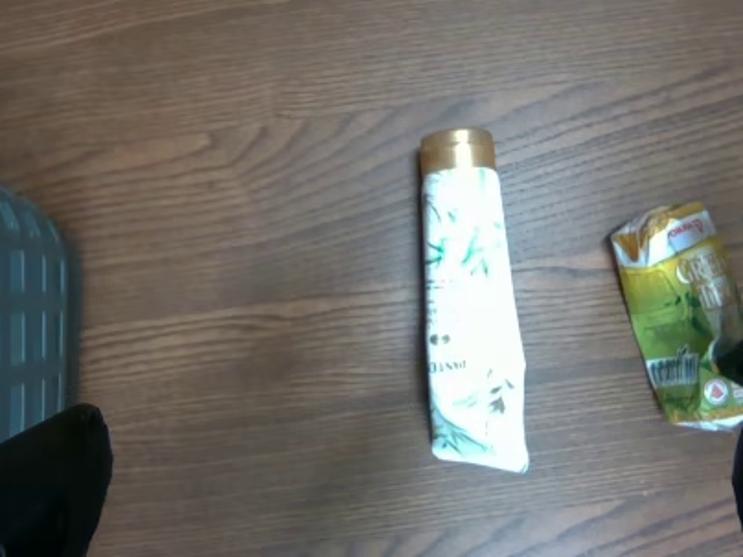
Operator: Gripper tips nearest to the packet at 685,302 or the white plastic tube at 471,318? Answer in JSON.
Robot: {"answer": "white plastic tube"}
